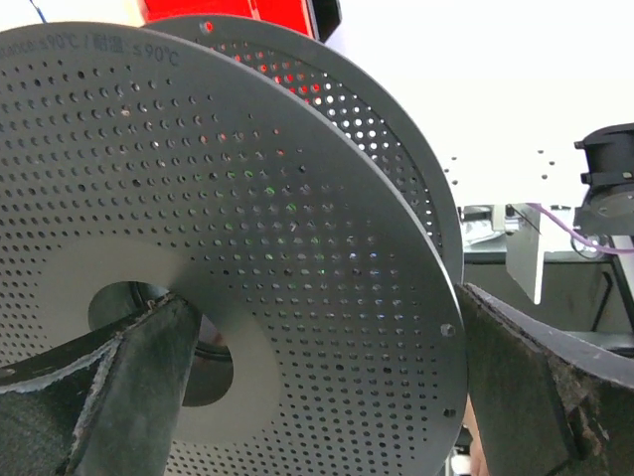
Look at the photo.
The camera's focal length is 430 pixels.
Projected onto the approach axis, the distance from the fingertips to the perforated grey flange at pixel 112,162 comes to 0.5 cm.
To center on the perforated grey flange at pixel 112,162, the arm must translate left.
